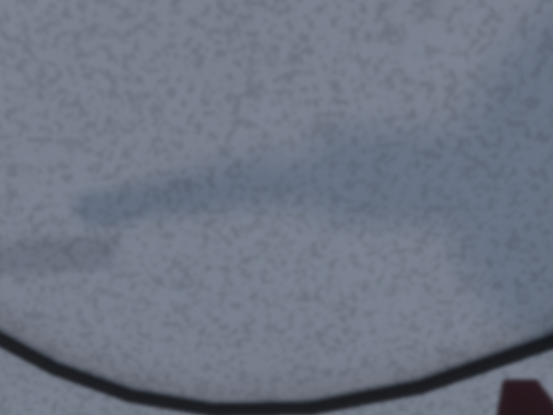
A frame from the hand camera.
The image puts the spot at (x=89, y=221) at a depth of 191mm.
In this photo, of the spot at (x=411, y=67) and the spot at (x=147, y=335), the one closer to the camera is the spot at (x=411, y=67).
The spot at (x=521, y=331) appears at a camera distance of 214mm.
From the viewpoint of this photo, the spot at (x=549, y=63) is 182mm away.
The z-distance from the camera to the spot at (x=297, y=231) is 196mm.
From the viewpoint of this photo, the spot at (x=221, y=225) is 194mm away.
